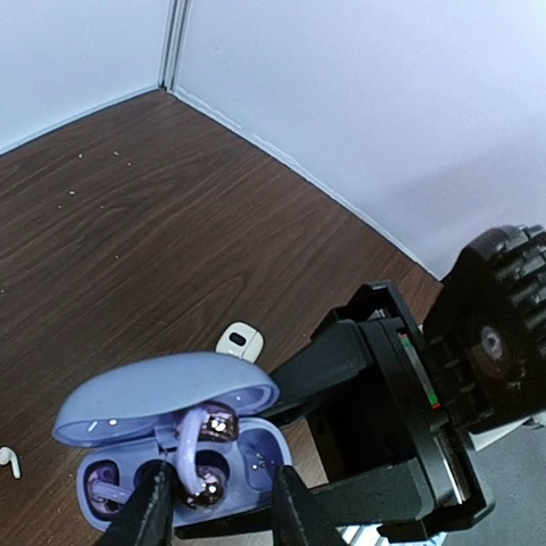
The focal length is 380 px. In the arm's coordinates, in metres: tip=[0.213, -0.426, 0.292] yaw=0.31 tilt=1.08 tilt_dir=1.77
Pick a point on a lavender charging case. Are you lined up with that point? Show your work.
Lavender charging case: at (125, 412)
Going straight down, the gripper lands at: (222, 483)
Offset right in the picture ≈ -0.026 m
Offset up in the picture ≈ 0.016 m
Picture right, in the arm's axes = (cos(yaw), sin(yaw)) = (cos(0.31), sin(0.31)) = (0.952, 0.305)
Picture up, in the arm's axes = (-sin(yaw), cos(yaw)) = (-0.305, 0.952)
Move = offset right · picture right + offset up · picture up = -0.026 · (0.952, 0.305) + 0.016 · (-0.305, 0.952) = (-0.030, 0.007) m
Target = tip + move = (0.213, -0.426) + (-0.030, 0.007) = (0.183, -0.419) m
Distance to move = √((-0.030)² + 0.007²) = 0.031 m
Lined up (within 0.02 m)? 0.031 ≥ 0.02, so no
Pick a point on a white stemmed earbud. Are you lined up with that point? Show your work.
White stemmed earbud: at (7, 455)
Going straight down, the gripper lands at: (222, 483)
Offset right in the picture ≈ -0.154 m
Offset up in the picture ≈ 0.038 m
Picture right, in the arm's axes = (cos(yaw), sin(yaw)) = (cos(0.31), sin(0.31)) = (0.952, 0.305)
Picture up, in the arm's axes = (-sin(yaw), cos(yaw)) = (-0.305, 0.952)
Move = offset right · picture right + offset up · picture up = -0.154 · (0.952, 0.305) + 0.038 · (-0.305, 0.952) = (-0.158, -0.011) m
Target = tip + move = (0.213, -0.426) + (-0.158, -0.011) = (0.055, -0.437) m
Distance to move = √((-0.158)² + (-0.011)²) = 0.158 m
Lined up (within 0.02 m)? 0.158 ≥ 0.02, so no
